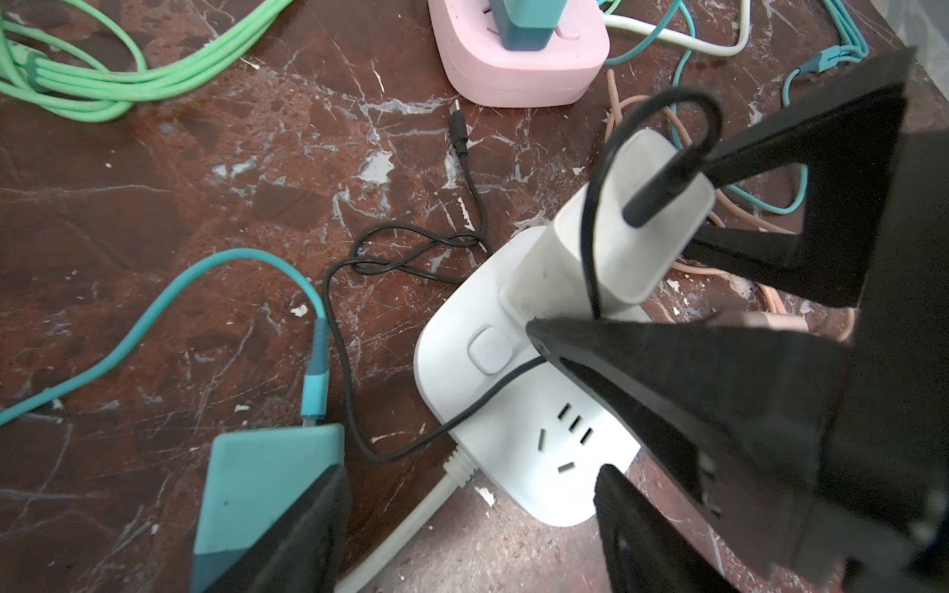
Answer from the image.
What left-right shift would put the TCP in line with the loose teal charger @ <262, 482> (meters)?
For the loose teal charger @ <262, 482>: 0.068 m left.

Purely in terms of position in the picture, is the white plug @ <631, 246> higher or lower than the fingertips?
In the picture, the white plug @ <631, 246> appears higher than the fingertips.

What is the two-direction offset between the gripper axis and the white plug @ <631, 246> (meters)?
In the gripper's frame, pointing the fingers straight at the white plug @ <631, 246> calls for a shift of 0.044 m right and 0.058 m up.

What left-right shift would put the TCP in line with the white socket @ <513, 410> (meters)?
For the white socket @ <513, 410>: 0.017 m right.

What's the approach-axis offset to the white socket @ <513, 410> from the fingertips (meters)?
0.036 m.

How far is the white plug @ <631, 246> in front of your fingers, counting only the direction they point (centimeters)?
That'd be 2.4 cm.

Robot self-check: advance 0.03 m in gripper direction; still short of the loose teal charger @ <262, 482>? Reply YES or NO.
NO

